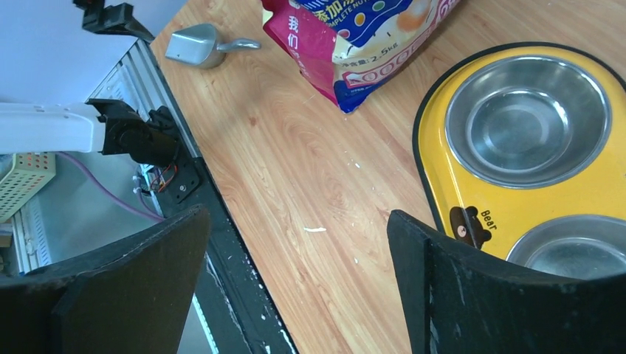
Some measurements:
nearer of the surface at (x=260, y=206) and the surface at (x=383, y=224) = the surface at (x=383, y=224)
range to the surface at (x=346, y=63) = 0.340 m
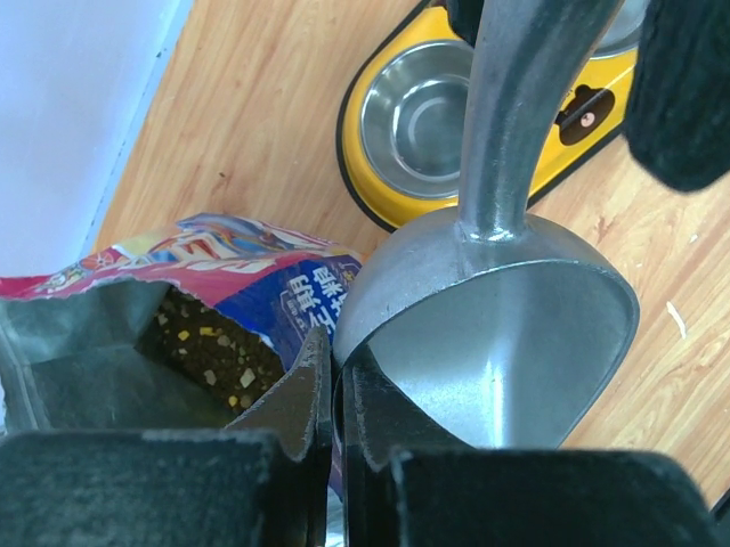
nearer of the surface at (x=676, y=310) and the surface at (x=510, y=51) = the surface at (x=510, y=51)
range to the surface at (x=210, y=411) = 0.439 m
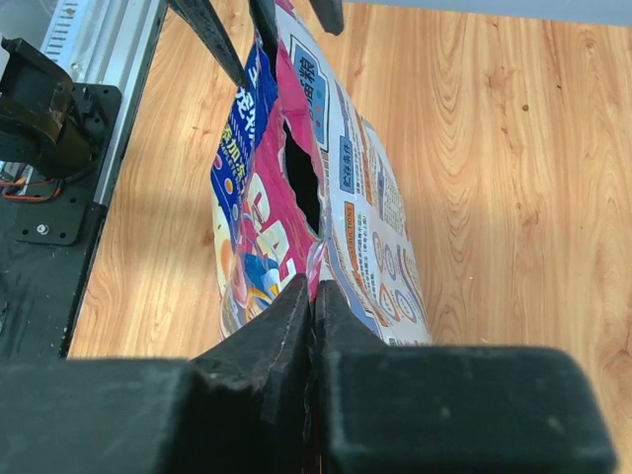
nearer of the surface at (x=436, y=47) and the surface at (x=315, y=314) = the surface at (x=315, y=314)
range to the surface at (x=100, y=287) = 0.443 m
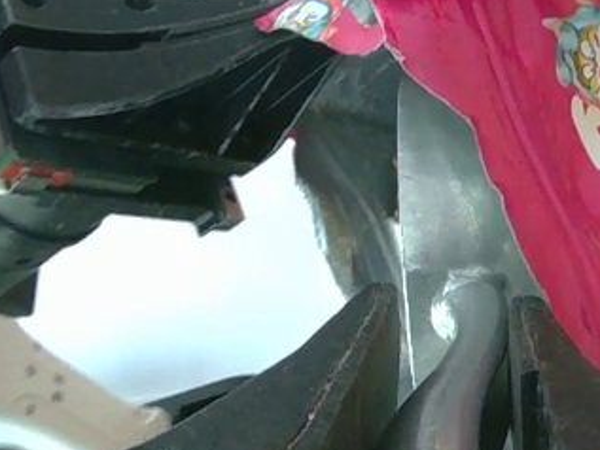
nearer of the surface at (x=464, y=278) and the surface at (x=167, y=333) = the surface at (x=464, y=278)
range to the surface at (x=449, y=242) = 0.164 m
